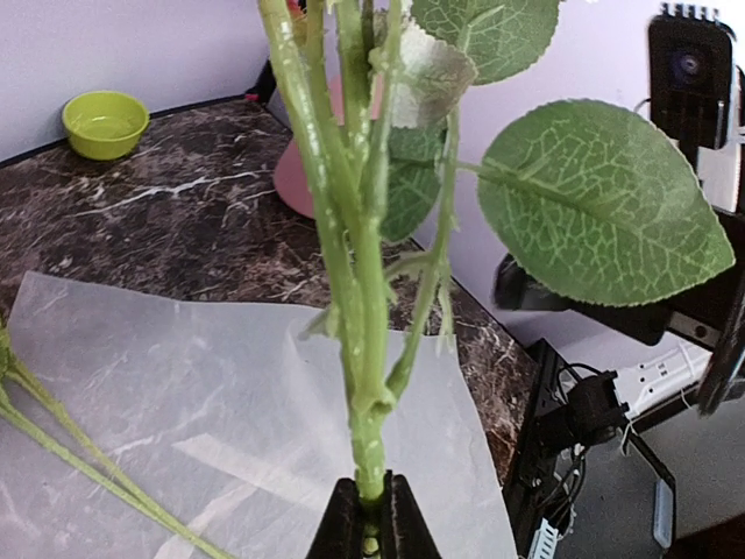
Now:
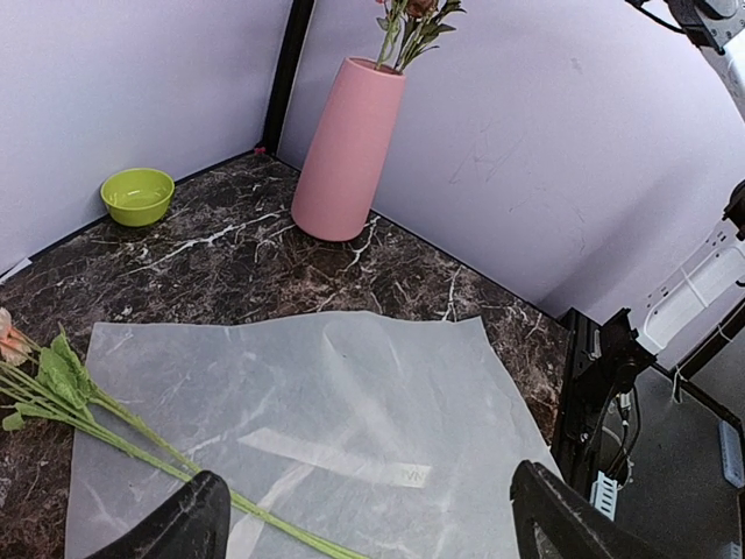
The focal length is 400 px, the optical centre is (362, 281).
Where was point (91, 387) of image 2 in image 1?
[9, 358]
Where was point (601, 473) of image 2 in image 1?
[544, 520]
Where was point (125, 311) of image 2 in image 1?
[63, 262]
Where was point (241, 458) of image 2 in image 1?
[175, 467]
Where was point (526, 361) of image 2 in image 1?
[492, 391]
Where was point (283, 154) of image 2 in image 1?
[275, 107]
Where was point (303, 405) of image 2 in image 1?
[252, 413]
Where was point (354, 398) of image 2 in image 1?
[311, 413]
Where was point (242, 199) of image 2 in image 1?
[221, 149]
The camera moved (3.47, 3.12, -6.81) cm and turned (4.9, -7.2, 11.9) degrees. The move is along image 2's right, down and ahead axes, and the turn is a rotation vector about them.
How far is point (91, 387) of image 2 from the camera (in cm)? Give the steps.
Match in image 1: (9, 358)
Lens distortion: too large to triangulate
Estimated depth ~ 31.6 cm
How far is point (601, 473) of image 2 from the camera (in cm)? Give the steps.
Match in image 1: (544, 520)
Lens distortion: too large to triangulate
Estimated depth ~ 43.9 cm
